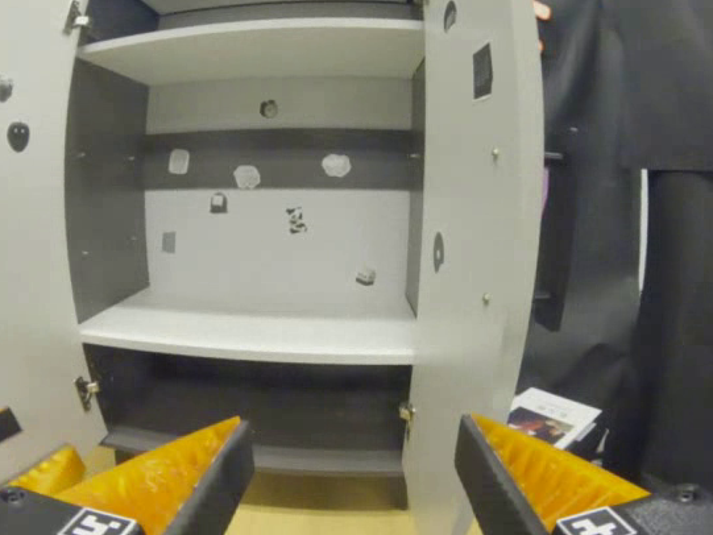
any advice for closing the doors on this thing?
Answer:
Push each door slowly near its free edge, and keep the gripper clear of the hinges.
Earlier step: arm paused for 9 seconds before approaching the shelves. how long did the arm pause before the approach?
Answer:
9 seconds
Report the depth value at the spot at pixel (485, 129). Report lengths in centimetres.
Answer:
Approximately 26.0 centimetres
From this vantage point, how far off is the spot at pixel (226, 160) (centimetres)?
Answer:
Approximately 72.8 centimetres
Could you estimate how far the white cabinet at (260, 171) is from the camera (centimetres)?
Answer:
Approximately 73.5 centimetres
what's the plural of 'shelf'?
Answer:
shelves
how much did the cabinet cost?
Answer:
Can't tell the price from a photo.
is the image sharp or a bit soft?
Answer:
a bit soft and grainy
How far away does the spot at pixel (355, 280) sit from the point where this was shot (centimetres)?
Answer:
Approximately 78.4 centimetres
